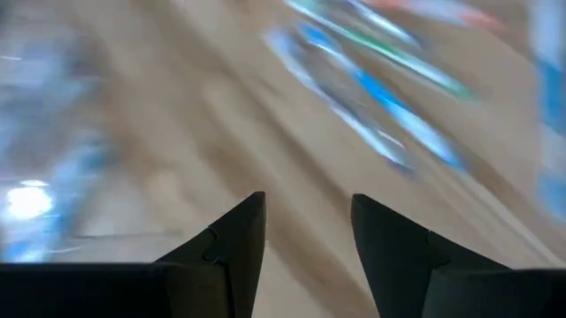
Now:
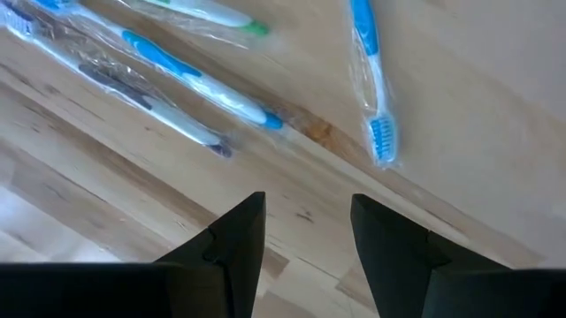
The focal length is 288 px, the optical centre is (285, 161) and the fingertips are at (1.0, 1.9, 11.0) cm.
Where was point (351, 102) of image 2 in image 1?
[532, 167]
